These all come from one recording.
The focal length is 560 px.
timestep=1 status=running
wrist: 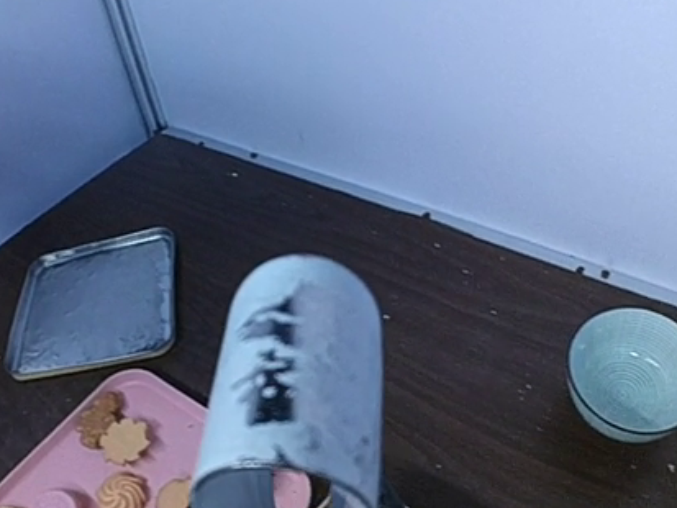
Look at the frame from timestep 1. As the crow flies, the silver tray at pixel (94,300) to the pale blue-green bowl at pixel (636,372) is 52.3cm.
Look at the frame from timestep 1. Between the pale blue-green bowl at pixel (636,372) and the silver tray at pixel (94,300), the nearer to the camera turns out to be the pale blue-green bowl.
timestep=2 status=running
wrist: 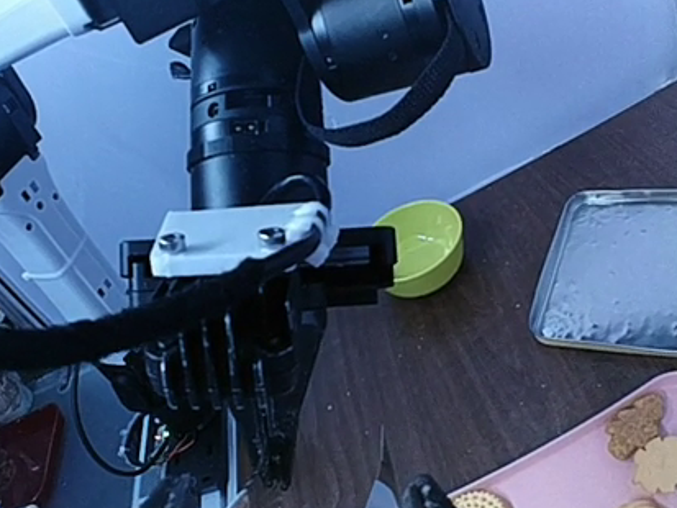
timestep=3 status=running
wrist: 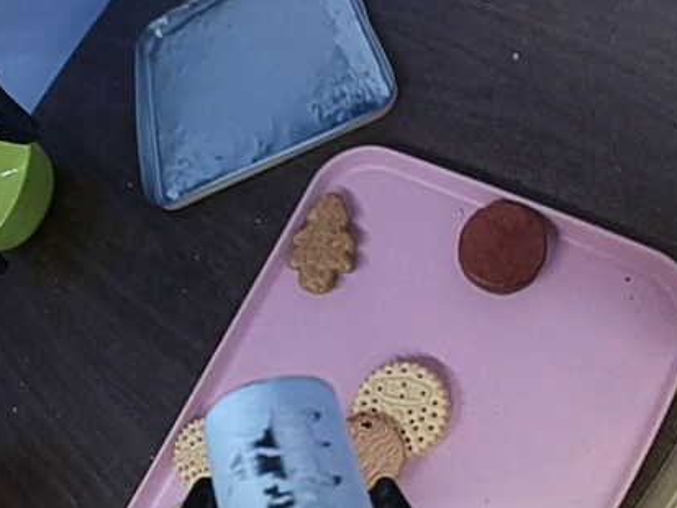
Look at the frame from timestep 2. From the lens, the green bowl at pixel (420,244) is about 59.7cm away.
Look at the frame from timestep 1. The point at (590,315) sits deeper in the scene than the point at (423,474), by 8.3cm.
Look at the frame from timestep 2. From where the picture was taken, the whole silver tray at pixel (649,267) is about 44.8cm away.
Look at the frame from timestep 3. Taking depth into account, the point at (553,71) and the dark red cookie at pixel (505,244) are 11.6cm apart.
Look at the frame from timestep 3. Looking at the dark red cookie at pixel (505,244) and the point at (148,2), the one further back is the point at (148,2).
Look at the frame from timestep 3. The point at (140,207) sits 37.8cm from the camera.
